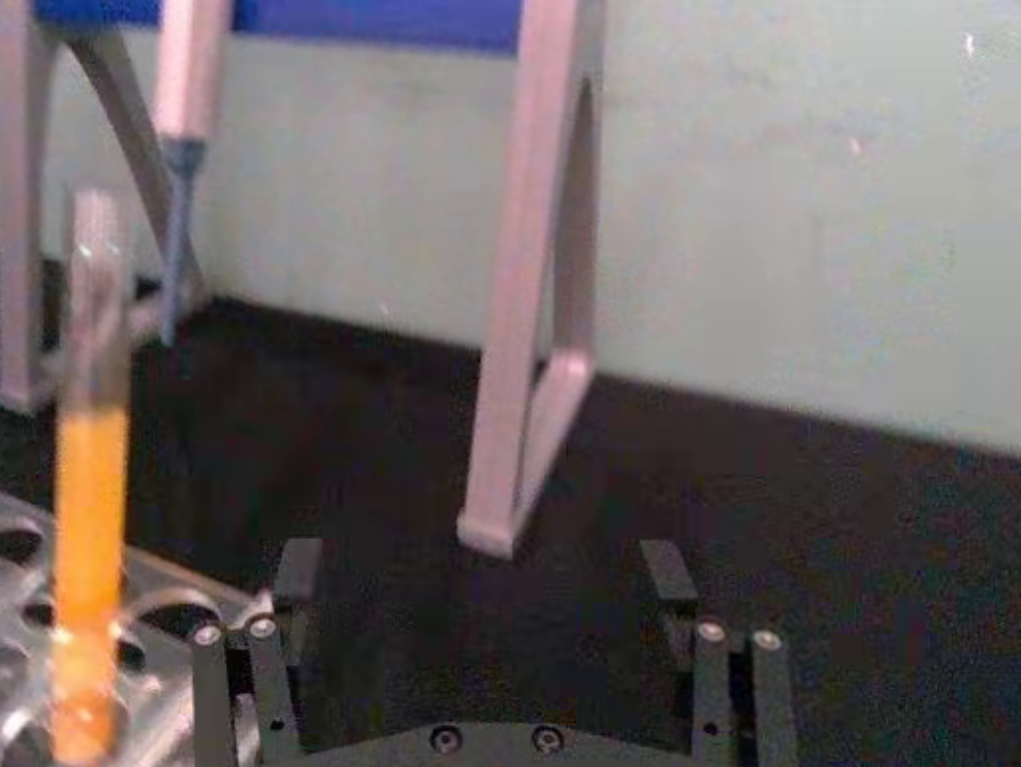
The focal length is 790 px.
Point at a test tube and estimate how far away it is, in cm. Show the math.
Pixel: (98, 344)
Opposite edges: (56, 476), (123, 479)
Span in the image = √((123 - 56)² + (479 - 476)²) = 67 px
Actual span ≈ 1.8 cm
Depth = focal length × actual span / span in the image = 790 × 1.8 / 67 = 21.2 cm
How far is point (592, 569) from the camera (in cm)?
33.6
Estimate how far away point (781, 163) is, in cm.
40.6
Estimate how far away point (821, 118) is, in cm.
39.0
